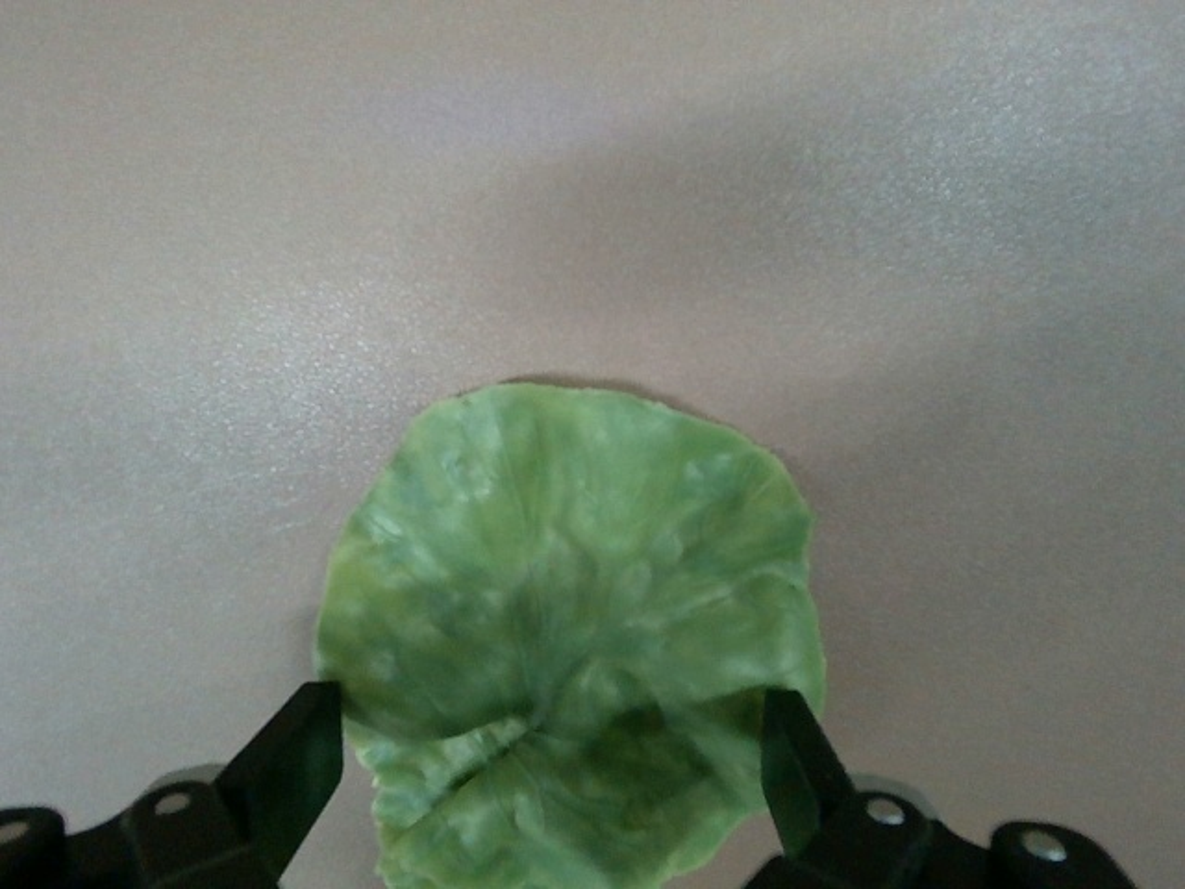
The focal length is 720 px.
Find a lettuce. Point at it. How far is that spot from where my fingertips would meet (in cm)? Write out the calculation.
Where the fingertips would meet: at (553, 724), depth ≈ 16.4 cm
Lettuce: at (573, 651), depth ≈ 14.8 cm
Forward = object depth - fingertip depth = 14.8 - 16.4 = -1.6 cm
Right of the fingertips ≈ 0.5 cm
Down from the fingertips ≈ -2.1 cm
Straight-line distance = √(forward² + right² + down²) = √((-1.6)² + 0.5² + (-2.1)²) = 2.7 cm
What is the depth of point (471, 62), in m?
0.132
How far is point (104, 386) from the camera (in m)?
0.145
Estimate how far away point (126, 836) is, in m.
0.098
